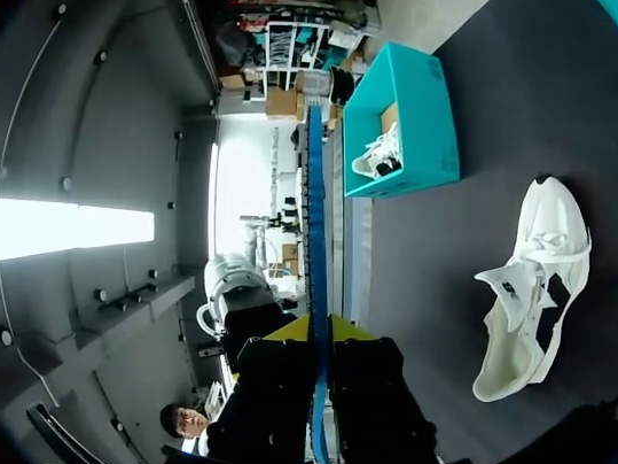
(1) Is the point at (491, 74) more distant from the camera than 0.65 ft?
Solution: yes
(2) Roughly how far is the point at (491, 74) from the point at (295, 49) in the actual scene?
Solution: 12.0 ft
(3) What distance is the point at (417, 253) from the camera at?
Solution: 1.8 ft
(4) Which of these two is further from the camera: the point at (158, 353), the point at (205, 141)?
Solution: the point at (205, 141)
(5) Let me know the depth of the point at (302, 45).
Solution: 9.1 ft
